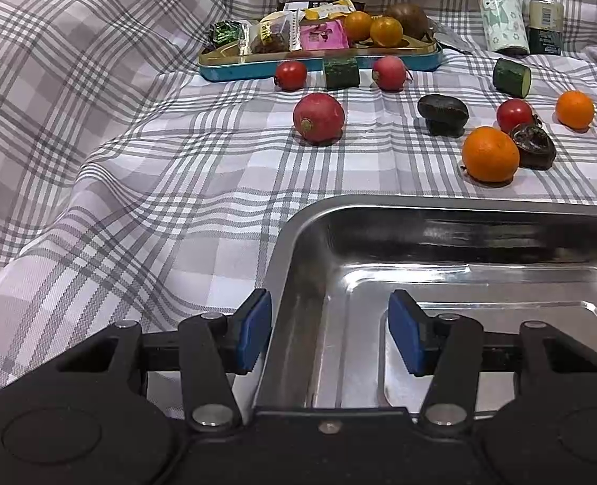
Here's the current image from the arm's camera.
Taking depth into account, pixel (396, 254) and pixel (131, 147) are 0.249m apart.
Pixel (467, 347) and pixel (33, 119) are 0.403m apart.
Pixel (316, 110) has a depth from the camera of 0.295m.
The distance of pixel (228, 132) from pixel (120, 270) is about 0.208m.
The camera's distance to pixel (131, 147) comes out to 0.329m.
The range from the camera to pixel (120, 270) is 0.170m.
The front-to-back separation from pixel (467, 347) back to pixel (396, 254) is 0.153m.
Measured from the camera, pixel (33, 119) is 0.311m away.
